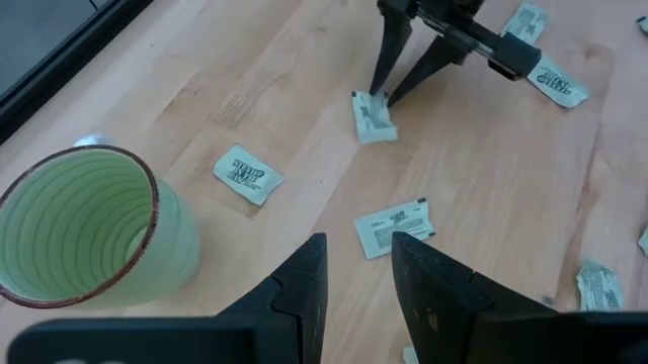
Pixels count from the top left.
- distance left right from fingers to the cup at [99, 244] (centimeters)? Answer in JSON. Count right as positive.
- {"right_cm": -17.1}
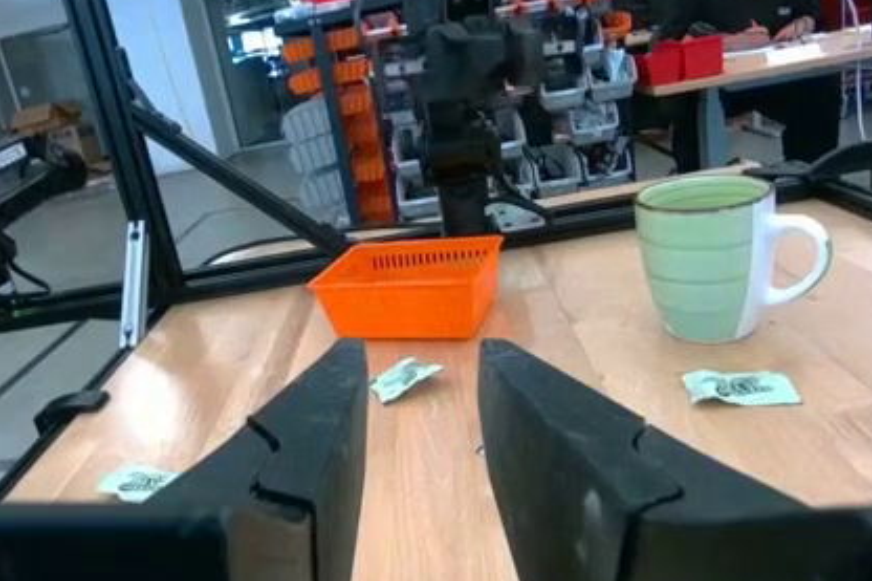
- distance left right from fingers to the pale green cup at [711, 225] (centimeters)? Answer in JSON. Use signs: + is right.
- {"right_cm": 21.9}
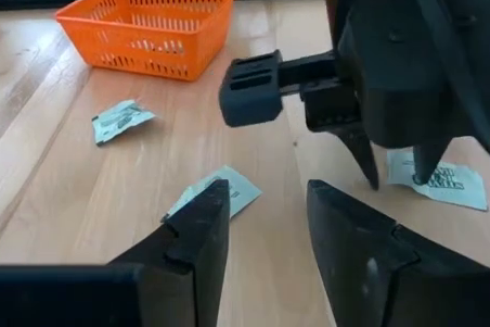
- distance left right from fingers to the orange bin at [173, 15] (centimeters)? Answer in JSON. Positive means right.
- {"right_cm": -7.9}
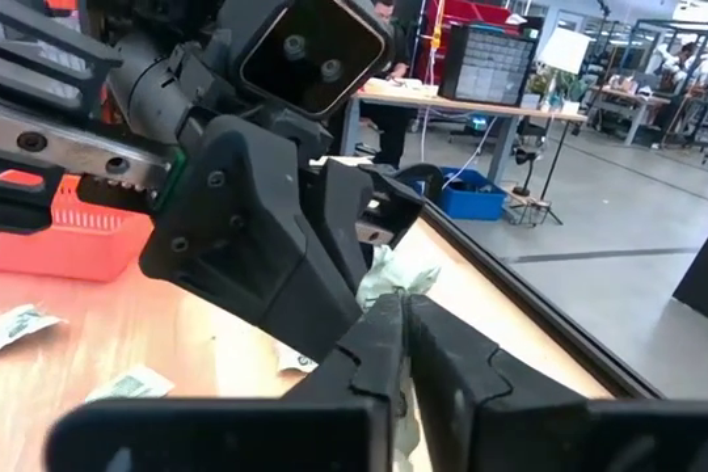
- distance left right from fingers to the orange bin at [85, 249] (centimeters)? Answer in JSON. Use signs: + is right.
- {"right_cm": -24.3}
